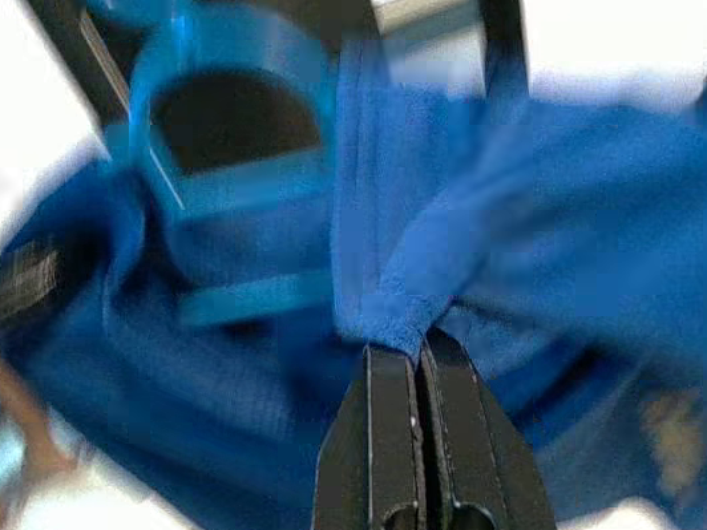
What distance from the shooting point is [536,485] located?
0.237ft

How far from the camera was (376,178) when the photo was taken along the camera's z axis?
0.405 ft

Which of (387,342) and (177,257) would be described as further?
(177,257)

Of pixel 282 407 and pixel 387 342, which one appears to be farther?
pixel 282 407

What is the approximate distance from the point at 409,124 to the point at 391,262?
0.043m

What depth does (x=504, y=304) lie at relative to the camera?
114 millimetres

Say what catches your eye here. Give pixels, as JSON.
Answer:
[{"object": "hanger", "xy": [223, 156]}]

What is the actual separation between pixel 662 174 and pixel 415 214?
0.055 meters

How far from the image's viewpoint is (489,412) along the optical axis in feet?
0.261

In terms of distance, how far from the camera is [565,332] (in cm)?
11.5

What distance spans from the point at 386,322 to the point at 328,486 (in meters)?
0.034

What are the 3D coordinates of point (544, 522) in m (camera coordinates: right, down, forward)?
(0.025, 0.034, 0.069)

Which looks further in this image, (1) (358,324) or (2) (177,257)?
(2) (177,257)

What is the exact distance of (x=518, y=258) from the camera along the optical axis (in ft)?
0.381

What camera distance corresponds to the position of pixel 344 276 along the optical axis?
107 mm

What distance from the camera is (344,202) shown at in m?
0.120

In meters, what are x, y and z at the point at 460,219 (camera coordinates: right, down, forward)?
(0.023, -0.010, 0.116)

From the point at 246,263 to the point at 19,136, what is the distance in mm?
922
